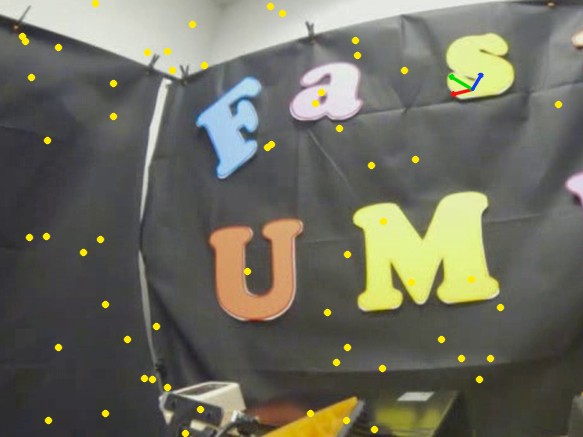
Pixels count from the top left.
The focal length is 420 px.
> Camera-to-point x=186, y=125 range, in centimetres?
150.5
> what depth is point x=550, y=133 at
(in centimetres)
86.5
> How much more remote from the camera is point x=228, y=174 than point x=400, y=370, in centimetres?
44.7
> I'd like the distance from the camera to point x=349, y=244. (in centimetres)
106.0
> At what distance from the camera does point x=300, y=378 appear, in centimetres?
99.8
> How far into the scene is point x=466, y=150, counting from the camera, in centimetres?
98.2
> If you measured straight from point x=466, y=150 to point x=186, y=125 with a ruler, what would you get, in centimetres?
104.4
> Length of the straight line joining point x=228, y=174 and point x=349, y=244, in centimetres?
51.2
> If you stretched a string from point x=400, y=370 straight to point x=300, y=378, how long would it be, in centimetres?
27.7
